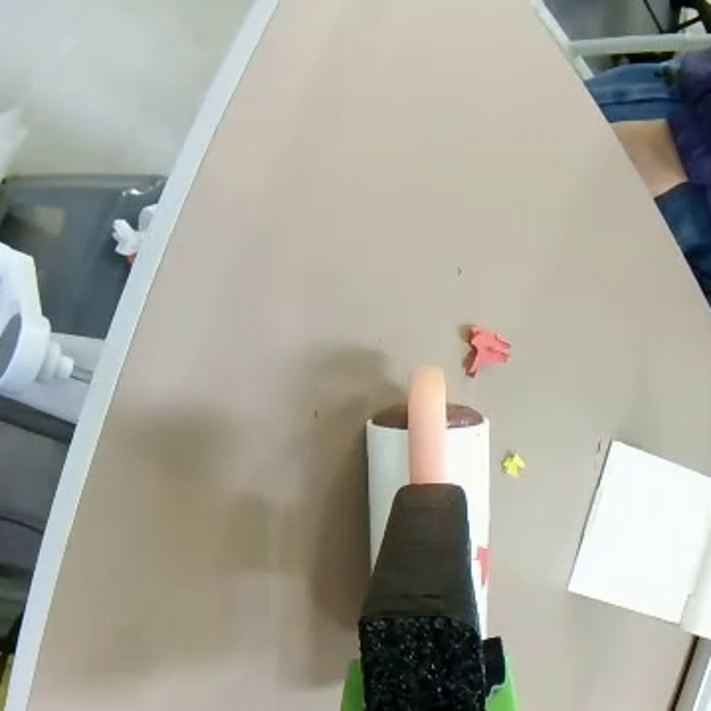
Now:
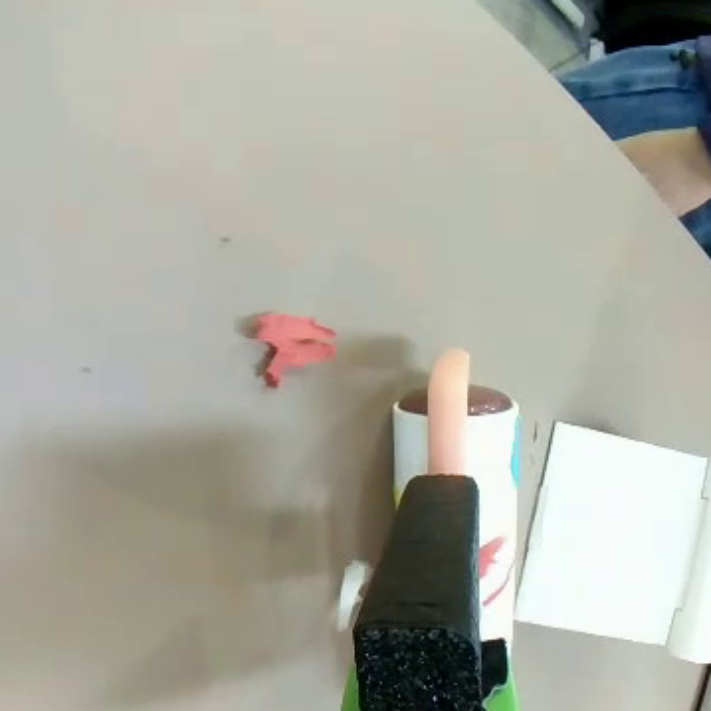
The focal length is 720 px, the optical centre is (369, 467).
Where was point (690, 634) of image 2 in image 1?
[699, 619]
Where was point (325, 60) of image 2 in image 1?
[520, 158]
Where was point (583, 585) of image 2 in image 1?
[621, 571]
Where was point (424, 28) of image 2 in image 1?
[573, 140]
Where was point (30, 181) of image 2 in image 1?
[365, 210]
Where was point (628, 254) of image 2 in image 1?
[668, 322]
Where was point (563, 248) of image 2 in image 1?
[630, 312]
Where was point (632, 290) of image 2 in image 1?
[668, 350]
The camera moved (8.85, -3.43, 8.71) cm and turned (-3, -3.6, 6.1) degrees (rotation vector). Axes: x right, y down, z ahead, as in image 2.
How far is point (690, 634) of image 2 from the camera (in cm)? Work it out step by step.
Same point in image 1: (699, 619)
Lens distortion: too large to triangulate
Depth by eye ≈ 33.6 cm
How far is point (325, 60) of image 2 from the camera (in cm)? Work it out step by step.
Same point in image 1: (520, 158)
Lens distortion: too large to triangulate
Depth by eye ≈ 21.4 cm
